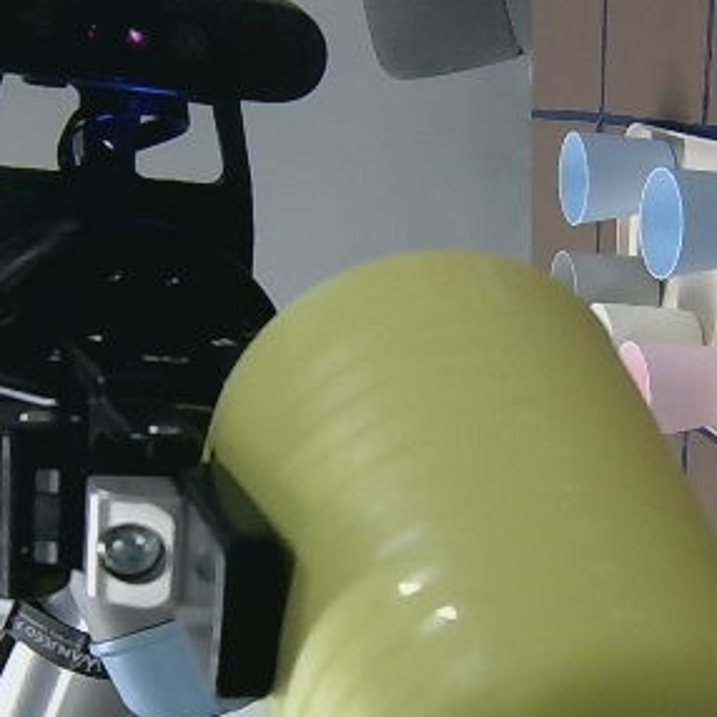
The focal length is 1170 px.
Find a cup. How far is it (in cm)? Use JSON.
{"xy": [605, 171], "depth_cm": 95.4}
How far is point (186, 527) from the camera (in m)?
0.16
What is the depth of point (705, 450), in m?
0.98
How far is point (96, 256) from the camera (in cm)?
24.8
